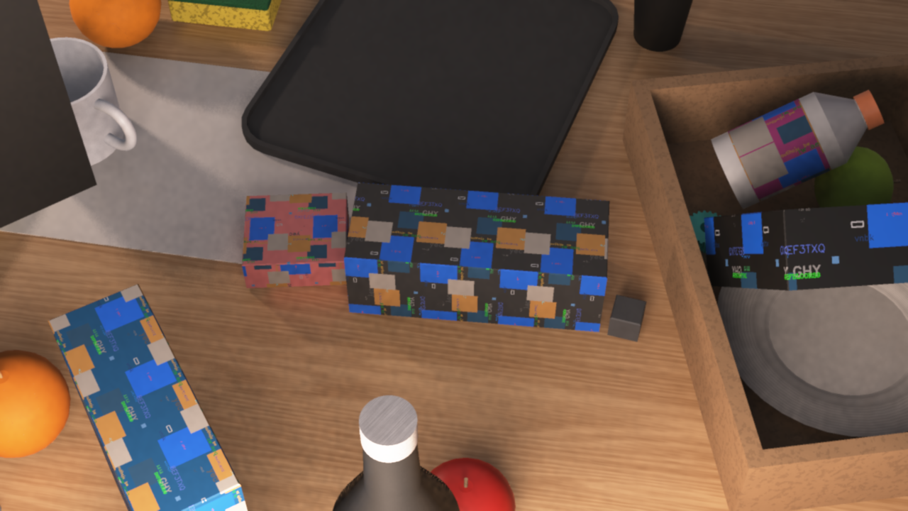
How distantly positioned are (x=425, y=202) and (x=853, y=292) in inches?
14.17

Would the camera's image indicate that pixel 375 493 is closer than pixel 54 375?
Yes

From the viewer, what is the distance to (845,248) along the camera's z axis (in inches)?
36.15

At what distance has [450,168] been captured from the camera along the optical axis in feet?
3.880

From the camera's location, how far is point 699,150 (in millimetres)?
1198

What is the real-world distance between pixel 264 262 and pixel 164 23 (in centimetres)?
34.6

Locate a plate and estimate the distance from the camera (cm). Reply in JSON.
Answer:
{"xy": [824, 353], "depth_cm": 105.9}

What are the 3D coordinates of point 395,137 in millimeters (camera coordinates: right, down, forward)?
(-53, -107, 1206)

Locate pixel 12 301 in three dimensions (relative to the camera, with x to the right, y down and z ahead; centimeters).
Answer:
(-36.4, 3.8, 109.9)

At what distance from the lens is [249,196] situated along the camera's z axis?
1.125m

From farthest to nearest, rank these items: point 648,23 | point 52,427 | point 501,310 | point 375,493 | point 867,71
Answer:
point 648,23 > point 867,71 > point 501,310 > point 52,427 > point 375,493

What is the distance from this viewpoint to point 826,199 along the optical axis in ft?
3.659

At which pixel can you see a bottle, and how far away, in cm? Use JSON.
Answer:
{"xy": [794, 143], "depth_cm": 106.9}

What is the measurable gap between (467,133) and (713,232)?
0.863 feet

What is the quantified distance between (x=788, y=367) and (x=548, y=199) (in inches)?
9.10

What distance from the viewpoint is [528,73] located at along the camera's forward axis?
125.5 centimetres

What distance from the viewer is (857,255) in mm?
920

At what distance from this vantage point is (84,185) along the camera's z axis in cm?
107.0

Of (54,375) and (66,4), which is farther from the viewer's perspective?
(66,4)
